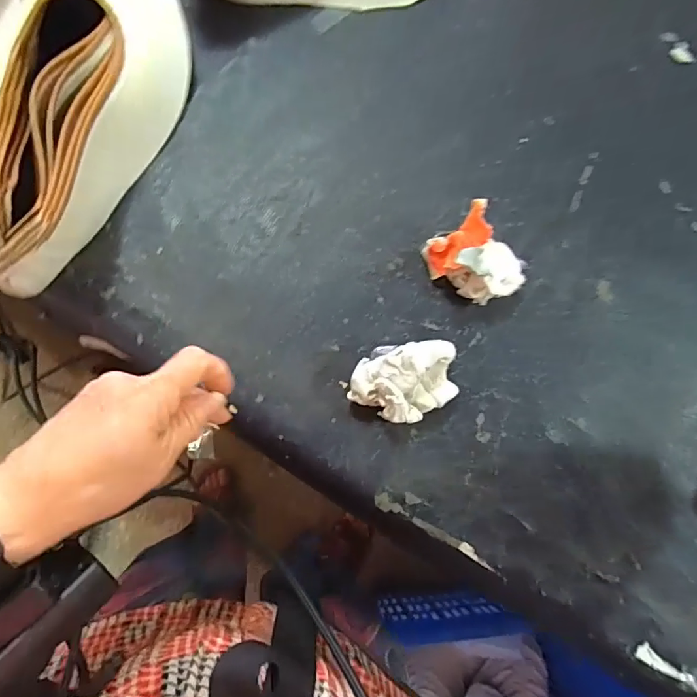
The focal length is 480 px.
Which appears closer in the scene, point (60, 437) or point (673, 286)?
point (60, 437)

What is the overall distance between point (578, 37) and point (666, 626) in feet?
1.393

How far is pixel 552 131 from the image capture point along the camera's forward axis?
35.8 centimetres

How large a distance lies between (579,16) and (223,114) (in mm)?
282

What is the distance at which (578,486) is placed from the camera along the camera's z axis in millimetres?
330

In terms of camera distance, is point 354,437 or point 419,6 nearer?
point 354,437

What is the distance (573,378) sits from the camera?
13.25 inches

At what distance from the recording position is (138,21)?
310 millimetres

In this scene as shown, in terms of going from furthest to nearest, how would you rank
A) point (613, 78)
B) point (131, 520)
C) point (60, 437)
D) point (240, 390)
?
point (131, 520), point (613, 78), point (240, 390), point (60, 437)

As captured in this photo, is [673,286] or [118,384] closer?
[118,384]

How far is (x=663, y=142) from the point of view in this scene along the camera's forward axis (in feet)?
1.190

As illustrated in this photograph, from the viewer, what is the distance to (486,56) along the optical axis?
365 mm

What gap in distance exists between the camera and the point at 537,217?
0.348m

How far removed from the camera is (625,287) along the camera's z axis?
0.343 metres

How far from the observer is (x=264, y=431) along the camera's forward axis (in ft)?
1.065

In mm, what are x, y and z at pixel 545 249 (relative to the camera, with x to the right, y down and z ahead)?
(139, -70, 346)

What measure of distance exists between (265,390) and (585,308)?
23.0cm

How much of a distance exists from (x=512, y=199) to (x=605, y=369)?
0.136 metres

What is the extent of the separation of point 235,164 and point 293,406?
0.178m

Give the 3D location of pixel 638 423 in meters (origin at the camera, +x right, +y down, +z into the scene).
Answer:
(0.202, 0.053, 0.340)

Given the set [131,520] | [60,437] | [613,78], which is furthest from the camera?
[131,520]

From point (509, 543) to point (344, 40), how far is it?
38.1cm

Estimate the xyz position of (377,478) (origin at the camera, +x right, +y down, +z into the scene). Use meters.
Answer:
(0.019, 0.088, 0.324)
